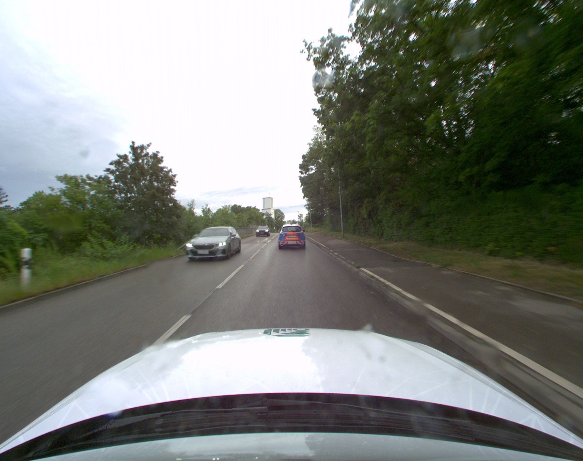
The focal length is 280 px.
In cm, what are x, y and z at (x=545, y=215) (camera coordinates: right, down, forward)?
(634, -37, 725)

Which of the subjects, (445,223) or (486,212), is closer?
(486,212)

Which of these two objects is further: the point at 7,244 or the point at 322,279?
the point at 7,244

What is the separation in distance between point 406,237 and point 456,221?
4614mm

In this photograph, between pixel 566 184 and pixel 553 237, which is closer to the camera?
pixel 553 237

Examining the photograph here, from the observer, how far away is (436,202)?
12832 mm

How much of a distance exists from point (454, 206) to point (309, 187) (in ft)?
87.3

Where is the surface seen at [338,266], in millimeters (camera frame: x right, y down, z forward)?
(1649, 1260, 10140)

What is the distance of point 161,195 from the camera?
1466 cm

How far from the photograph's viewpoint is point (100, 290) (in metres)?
7.05

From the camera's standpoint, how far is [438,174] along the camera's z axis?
14041mm

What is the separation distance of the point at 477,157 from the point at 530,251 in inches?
255

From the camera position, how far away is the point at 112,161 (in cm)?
1591

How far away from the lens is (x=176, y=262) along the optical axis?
12.0m

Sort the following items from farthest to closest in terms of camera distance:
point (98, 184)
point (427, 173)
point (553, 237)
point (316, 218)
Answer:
1. point (316, 218)
2. point (427, 173)
3. point (98, 184)
4. point (553, 237)

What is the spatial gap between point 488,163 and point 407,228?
243 inches

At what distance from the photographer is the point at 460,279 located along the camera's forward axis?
264 inches

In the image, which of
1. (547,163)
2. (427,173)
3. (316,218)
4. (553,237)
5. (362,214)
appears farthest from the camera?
(316,218)

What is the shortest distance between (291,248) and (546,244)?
1173 cm

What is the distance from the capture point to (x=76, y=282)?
7358 millimetres

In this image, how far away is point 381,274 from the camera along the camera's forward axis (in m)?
7.83

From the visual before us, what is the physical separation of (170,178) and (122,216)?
351 cm

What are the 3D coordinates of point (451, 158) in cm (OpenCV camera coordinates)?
(684, -309, 1224)
